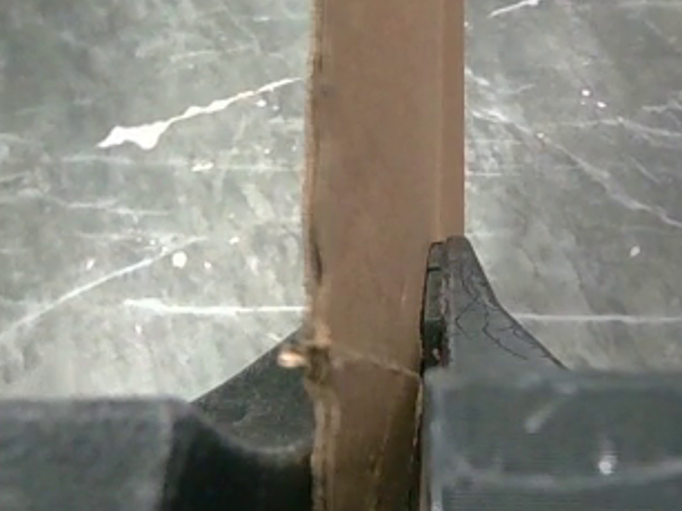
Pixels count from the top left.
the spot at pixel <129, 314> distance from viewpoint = 17.8 inches
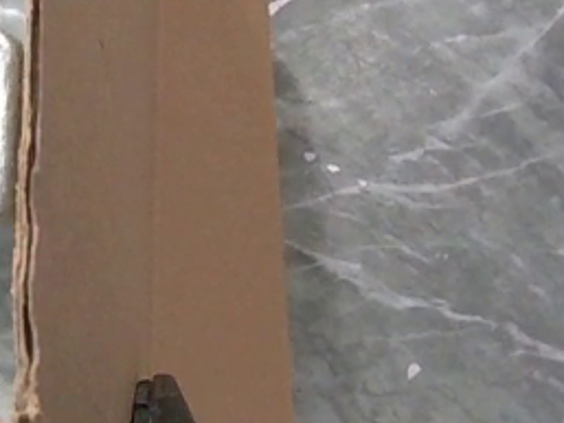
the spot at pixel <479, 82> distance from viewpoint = 13.4 inches
